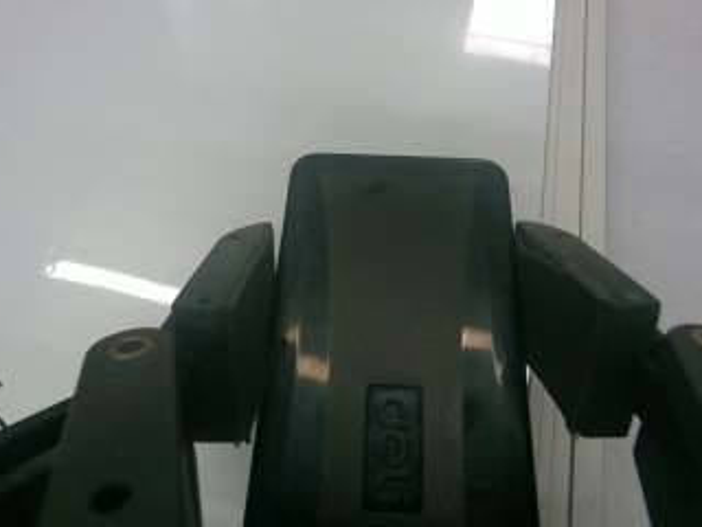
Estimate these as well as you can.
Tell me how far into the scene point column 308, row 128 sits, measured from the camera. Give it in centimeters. 15.6 cm
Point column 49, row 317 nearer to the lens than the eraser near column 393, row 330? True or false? false
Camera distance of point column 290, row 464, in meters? 0.076 m
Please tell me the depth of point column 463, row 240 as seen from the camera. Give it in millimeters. 93 mm
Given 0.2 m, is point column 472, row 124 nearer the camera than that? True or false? true
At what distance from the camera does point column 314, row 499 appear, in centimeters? 7.3 cm
